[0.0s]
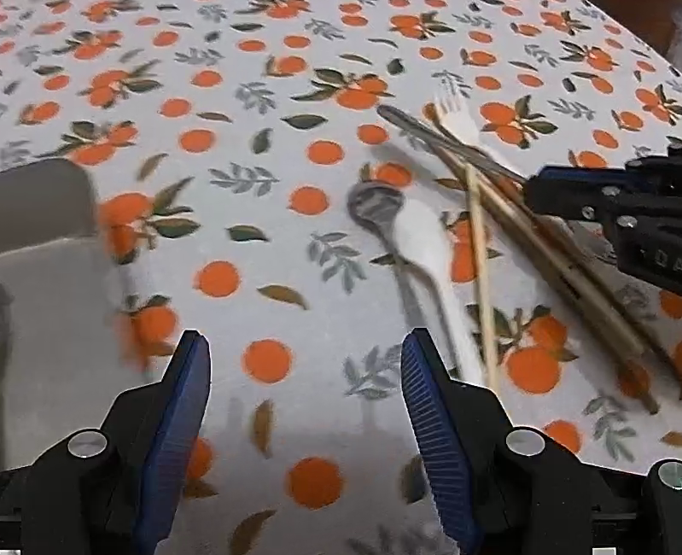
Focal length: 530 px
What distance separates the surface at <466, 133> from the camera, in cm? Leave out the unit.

31.8

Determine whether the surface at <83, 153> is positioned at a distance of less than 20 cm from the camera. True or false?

False

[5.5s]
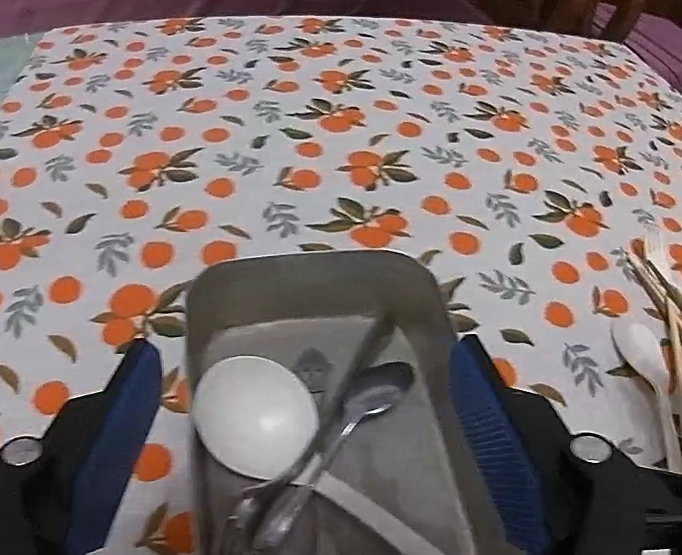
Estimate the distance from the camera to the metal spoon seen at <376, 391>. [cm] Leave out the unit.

25.7

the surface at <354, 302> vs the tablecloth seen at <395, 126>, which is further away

tablecloth seen at <395, 126>

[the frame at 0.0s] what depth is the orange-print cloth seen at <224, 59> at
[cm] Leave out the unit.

35.5

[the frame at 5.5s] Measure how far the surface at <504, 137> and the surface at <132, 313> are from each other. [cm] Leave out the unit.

35.1

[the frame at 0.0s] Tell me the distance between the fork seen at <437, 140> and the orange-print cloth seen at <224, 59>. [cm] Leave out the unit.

17.3

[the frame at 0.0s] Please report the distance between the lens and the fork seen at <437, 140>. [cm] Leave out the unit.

30.0

